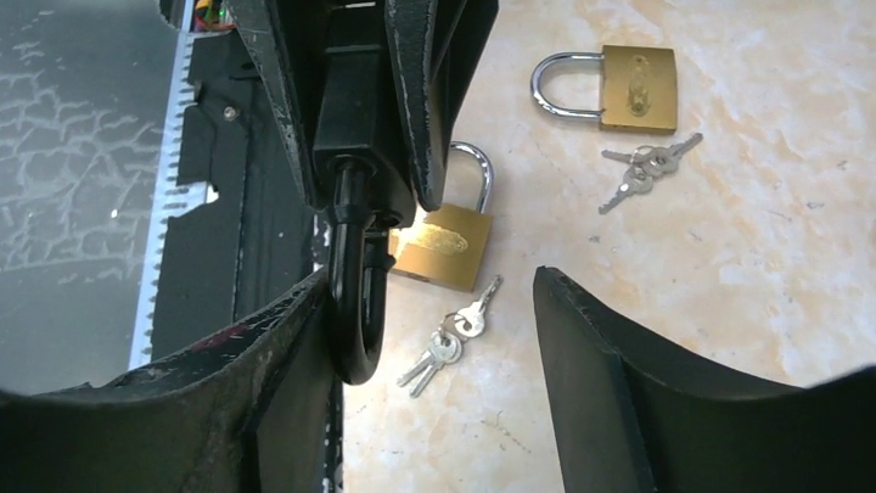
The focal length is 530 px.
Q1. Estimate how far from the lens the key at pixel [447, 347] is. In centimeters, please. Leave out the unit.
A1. 32.0

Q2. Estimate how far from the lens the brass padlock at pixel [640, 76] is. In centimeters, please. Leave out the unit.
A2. 36.8

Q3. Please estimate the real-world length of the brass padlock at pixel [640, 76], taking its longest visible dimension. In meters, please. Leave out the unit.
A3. 0.098

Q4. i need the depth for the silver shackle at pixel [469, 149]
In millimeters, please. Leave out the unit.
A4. 368

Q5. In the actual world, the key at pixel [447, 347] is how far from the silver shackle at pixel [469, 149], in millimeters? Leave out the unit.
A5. 135

